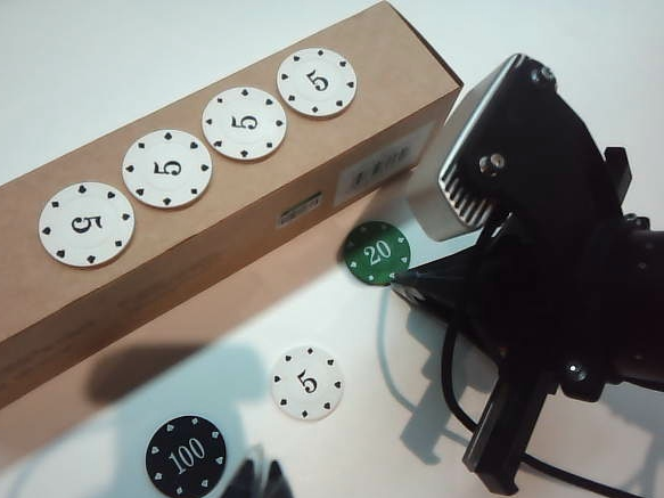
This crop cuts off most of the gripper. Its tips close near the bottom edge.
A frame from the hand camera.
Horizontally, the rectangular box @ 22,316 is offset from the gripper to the left.
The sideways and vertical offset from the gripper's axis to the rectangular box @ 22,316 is 106 mm to the left and 36 mm down.
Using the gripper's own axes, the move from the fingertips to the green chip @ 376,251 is 46 mm to the right, 53 mm down and 203 mm forward.
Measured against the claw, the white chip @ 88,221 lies left.
